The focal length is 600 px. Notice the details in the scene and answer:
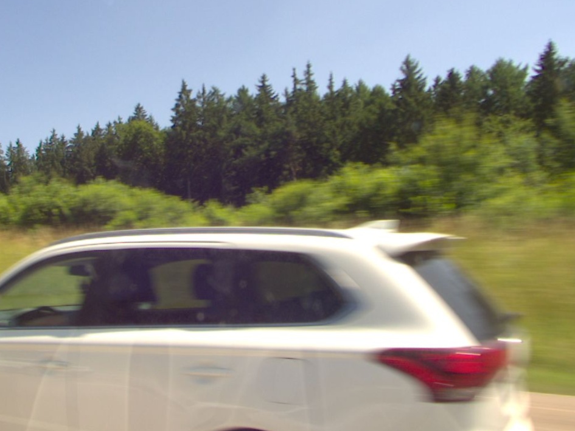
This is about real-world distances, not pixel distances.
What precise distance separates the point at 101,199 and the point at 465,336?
954 inches

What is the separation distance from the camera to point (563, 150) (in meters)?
40.6

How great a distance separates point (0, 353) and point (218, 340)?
1517 millimetres

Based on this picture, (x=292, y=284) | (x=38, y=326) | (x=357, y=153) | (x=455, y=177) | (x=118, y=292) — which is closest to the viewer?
(x=292, y=284)

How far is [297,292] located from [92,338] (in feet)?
3.51

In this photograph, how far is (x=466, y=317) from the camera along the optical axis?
8.63 ft

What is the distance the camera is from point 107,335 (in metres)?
3.02

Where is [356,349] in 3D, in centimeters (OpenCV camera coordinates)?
(28, 53, 252)

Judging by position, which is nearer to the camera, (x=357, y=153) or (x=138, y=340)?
(x=138, y=340)

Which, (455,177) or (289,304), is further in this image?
(455,177)

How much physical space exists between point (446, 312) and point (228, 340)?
0.95m

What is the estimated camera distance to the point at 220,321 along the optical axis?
2964mm

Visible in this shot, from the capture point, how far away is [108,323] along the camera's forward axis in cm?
301

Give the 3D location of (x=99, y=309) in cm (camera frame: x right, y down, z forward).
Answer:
(-98, 47, 300)

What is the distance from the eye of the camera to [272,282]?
2.83 m

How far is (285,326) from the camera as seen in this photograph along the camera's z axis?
299 cm

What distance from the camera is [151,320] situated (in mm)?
3182

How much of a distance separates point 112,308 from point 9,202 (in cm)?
2809

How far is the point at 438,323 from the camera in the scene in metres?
2.45

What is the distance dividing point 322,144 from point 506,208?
203ft

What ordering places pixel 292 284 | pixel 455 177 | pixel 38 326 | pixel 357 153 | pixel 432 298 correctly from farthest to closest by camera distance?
pixel 357 153 > pixel 455 177 > pixel 38 326 > pixel 292 284 > pixel 432 298

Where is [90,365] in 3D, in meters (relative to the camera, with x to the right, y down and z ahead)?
(-1.03, 0.76, 2.97)

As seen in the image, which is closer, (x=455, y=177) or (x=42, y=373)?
(x=42, y=373)
